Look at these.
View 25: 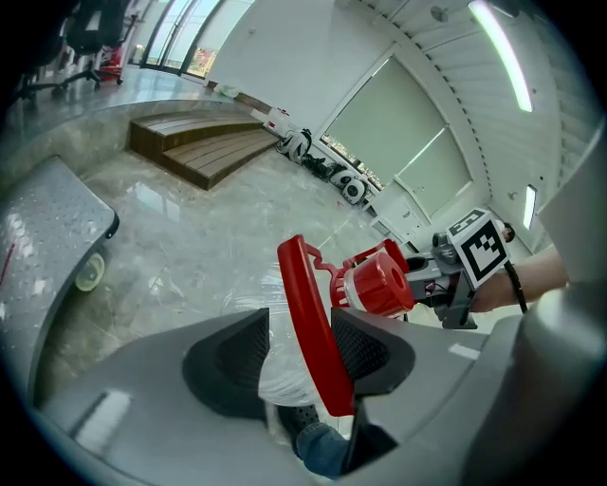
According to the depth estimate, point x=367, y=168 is 103.0 inches from the camera.
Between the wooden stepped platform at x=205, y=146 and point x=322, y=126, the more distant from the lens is point x=322, y=126.
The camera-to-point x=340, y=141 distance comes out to 91.0 inches.
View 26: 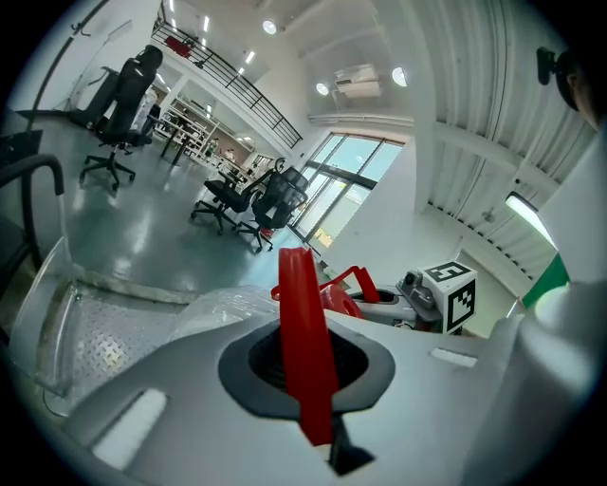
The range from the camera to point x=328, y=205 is 178.4 inches.
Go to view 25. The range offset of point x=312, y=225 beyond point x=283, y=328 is 23.4 inches.
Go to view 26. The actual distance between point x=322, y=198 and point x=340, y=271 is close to 103.8 inches.
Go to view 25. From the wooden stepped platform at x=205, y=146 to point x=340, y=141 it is 94.4 inches.
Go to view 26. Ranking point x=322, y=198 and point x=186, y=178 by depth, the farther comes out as point x=322, y=198.
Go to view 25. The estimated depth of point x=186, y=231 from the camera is 20.1 inches.
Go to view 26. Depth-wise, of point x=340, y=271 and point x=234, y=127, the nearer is point x=340, y=271.
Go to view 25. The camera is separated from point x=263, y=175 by 45.6 inches.
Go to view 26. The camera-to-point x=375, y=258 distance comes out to 114.4 inches.
